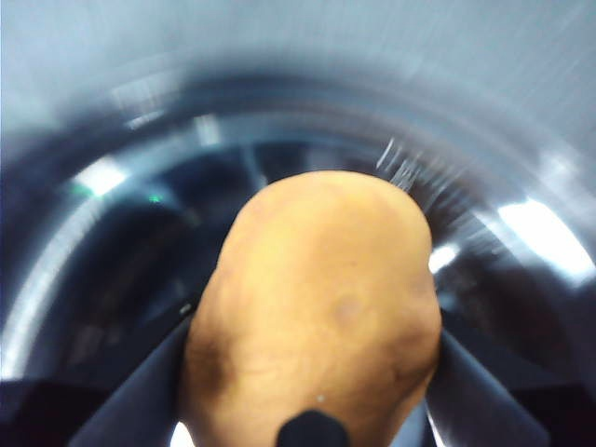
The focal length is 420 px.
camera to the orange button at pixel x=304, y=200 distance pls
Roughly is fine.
no orange button in view

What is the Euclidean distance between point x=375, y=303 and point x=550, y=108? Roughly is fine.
263 millimeters

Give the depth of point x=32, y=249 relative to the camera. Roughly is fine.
168 millimeters

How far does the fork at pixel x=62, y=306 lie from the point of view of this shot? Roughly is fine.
not visible

